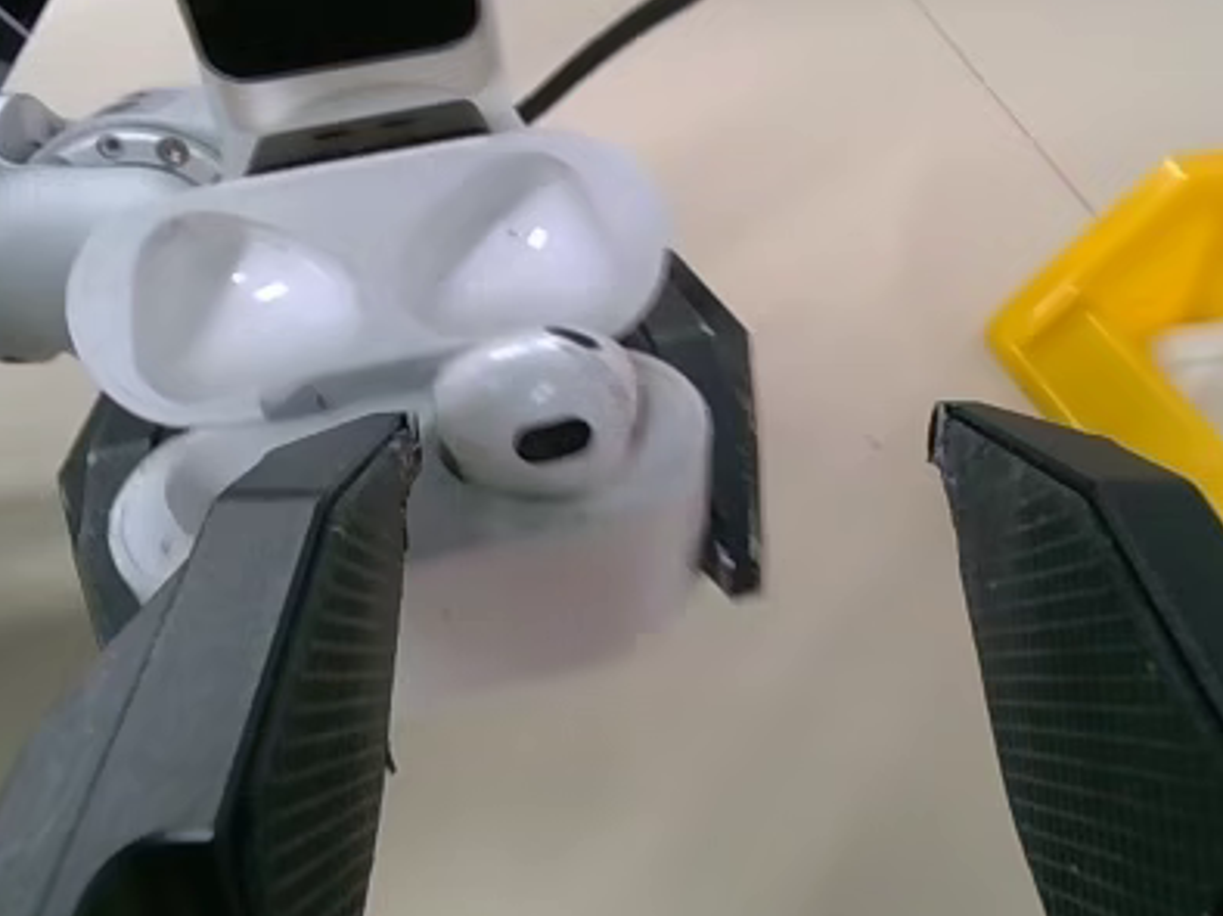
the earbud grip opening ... 18 millimeters.
